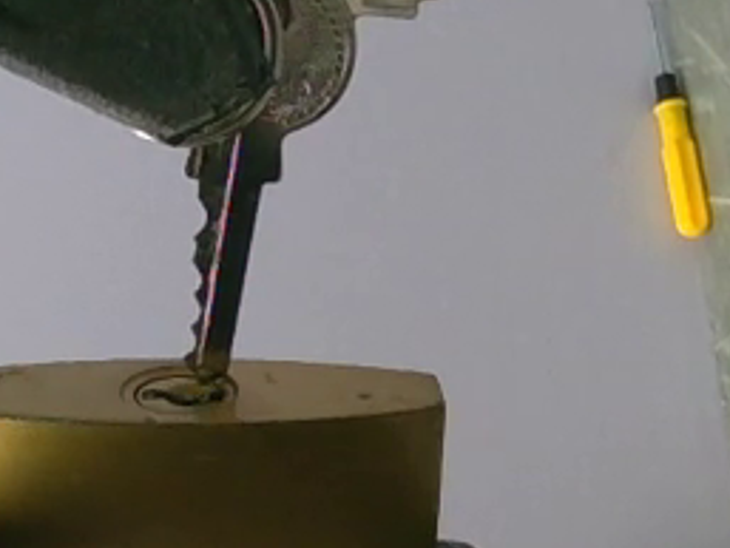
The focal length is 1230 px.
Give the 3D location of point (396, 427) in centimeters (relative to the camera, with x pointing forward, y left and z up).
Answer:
(12.8, -0.3, -1.6)

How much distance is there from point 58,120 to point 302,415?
61.4 centimetres

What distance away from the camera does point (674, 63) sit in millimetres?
778

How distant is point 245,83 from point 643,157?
26.84 inches

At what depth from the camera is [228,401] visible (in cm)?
12.8

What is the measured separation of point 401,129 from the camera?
0.755 meters

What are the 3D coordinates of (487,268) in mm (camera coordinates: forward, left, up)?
(746, -71, 1)

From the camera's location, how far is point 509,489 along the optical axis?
722 millimetres

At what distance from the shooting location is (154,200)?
711mm

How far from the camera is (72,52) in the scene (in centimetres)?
11.8

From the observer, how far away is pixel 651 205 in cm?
77.0

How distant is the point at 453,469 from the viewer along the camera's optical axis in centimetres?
72.0

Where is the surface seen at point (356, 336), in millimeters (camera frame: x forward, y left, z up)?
(726, 6, -38)

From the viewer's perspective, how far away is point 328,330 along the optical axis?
2.374 feet

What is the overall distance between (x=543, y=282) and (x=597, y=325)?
41mm
